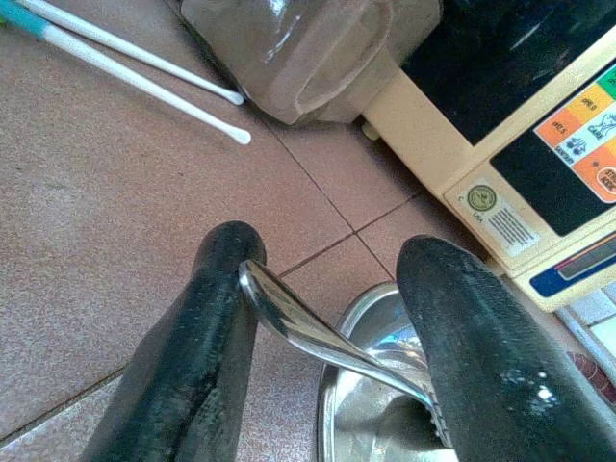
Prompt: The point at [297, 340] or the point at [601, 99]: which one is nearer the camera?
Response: the point at [297, 340]

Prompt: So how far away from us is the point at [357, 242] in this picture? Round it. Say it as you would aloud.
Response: twenty-three centimetres

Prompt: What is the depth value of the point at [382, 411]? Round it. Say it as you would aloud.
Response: sixteen centimetres

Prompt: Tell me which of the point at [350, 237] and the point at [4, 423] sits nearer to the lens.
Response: the point at [4, 423]

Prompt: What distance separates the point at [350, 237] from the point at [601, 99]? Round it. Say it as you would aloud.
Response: seventeen centimetres

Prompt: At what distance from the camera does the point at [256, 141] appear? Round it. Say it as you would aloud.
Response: twenty-two centimetres

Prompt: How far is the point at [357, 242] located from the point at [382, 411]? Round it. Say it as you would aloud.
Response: ten centimetres

